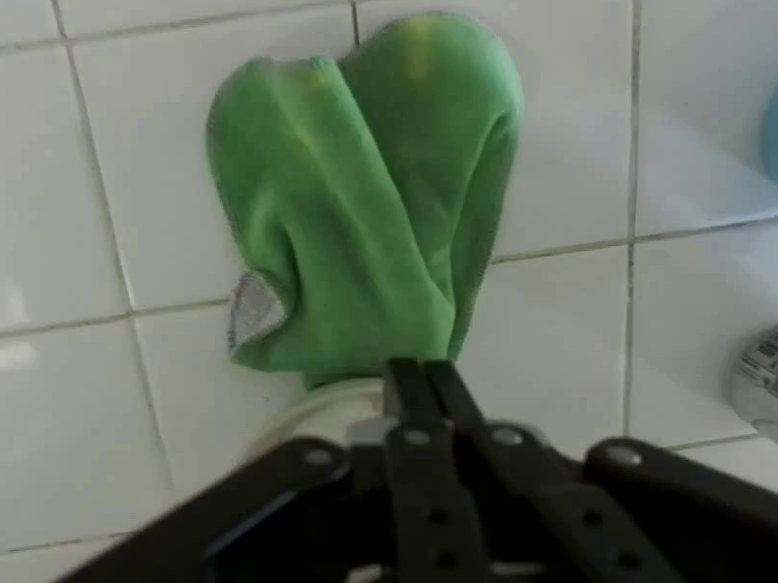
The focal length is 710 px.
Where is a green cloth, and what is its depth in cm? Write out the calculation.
Location: (366, 230)
Edges: (225, 217), (507, 184)
Size in the image = √((507 - 225)² + (217 - 184)²) = 284 px
Actual size ≈ 11.7 cm
Depth = focal length · actual size / size in the image = 710 · 11.7 / 284 = 29.2 cm
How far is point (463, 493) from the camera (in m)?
0.103
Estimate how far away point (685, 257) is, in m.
0.318
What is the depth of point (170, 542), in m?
0.098
